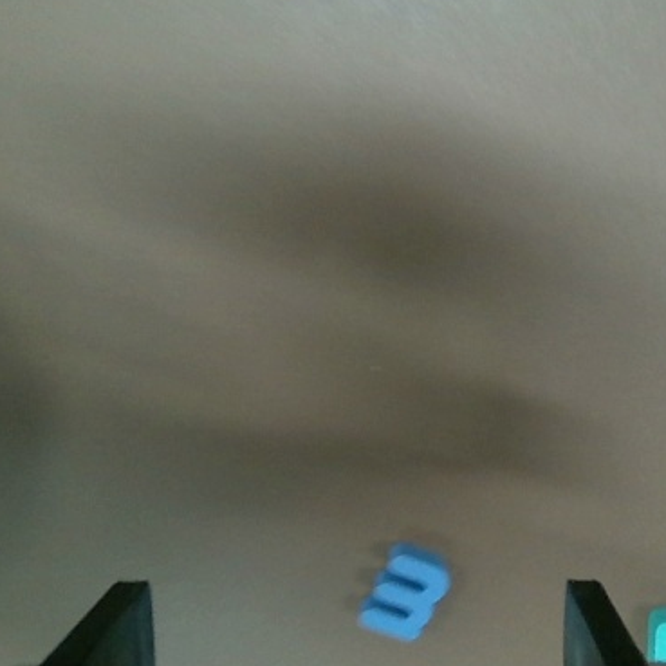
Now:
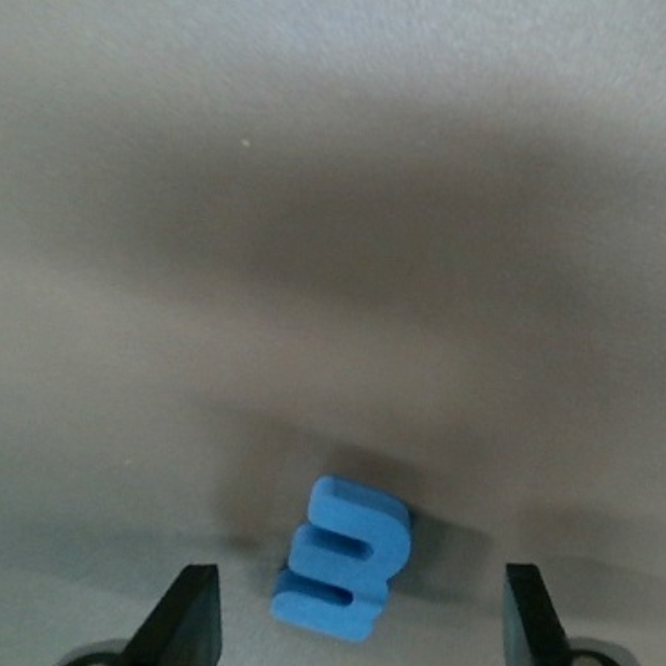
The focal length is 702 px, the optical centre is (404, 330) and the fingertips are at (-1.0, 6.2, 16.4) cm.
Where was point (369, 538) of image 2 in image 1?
[425, 580]
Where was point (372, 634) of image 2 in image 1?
[420, 636]
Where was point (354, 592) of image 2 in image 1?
[411, 611]
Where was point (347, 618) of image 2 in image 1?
[405, 626]
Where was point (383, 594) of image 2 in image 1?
[429, 612]
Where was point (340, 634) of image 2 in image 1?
[399, 636]
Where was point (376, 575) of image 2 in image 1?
[426, 601]
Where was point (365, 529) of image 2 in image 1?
[423, 575]
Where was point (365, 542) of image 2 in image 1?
[422, 582]
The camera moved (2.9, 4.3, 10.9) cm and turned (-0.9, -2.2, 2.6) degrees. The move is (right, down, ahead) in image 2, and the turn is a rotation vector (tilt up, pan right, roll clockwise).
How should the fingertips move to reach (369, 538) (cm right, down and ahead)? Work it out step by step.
Same point in image 1: (425, 580)
Lens distortion: small
Corrected for the turn = (425, 580) rotated by (0.9, 2.2, -2.6) degrees = (463, 566)
Shift in x = 463 - 369 = 94 px
Pixels from centre = 463 - 404 = 59 px
Depth = (focal length · move right - pixels from centre · move ahead) / shift = (702 · 2.9 - 59 · 10.9) / 94 = (2035.8 - 643.1) / 94 = 1392.7 / 94 = 14.8 cm
Right of the camera = (x - centre x) · depth / focal length = (369 - 404) · 14.8 / 702 = -0.7 cm
Down from the camera = (y - centre y) · depth / focal length = (538 - 330) · 14.8 / 702 = 4.4 cm
From the fingertips = (right, down, depth) - fingertips = (-0.7, 4.4, 14.8) - (-1.0, 6.2, 16.4) = (0.3, -1.8, -1.6) cm
If I closed now, would that point be between the fingertips? no
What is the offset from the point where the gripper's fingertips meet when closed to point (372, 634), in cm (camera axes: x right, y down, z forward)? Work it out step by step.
Same point in image 1: (420, 636)
Lens distortion: small
Corrected for the turn = (420, 636) rotated by (0.9, 2.2, -2.6) degrees = (460, 622)
Shift in x = 460 - 372 = 88 px
Pixels from centre = 460 - 404 = 56 px
Depth = (focal length · move right - pixels from centre · move ahead) / shift = (702 · 2.9 - 56 · 10.9) / 88 = (2035.8 - 610.4) / 88 = 1425.4 / 88 = 16.2 cm
Right of the camera = (x - centre x) · depth / focal length = (372 - 404) · 16.2 / 702 = -0.7 cm
Down from the camera = (y - centre y) · depth / focal length = (634 - 330) · 16.2 / 702 = 7.0 cm
From the fingertips = (right, down, depth) - fingertips = (-0.7, 7.0, 16.2) - (-1.0, 6.2, 16.4) = (0.3, 0.8, -0.2) cm
If I closed now, would that point be between the fingertips? yes
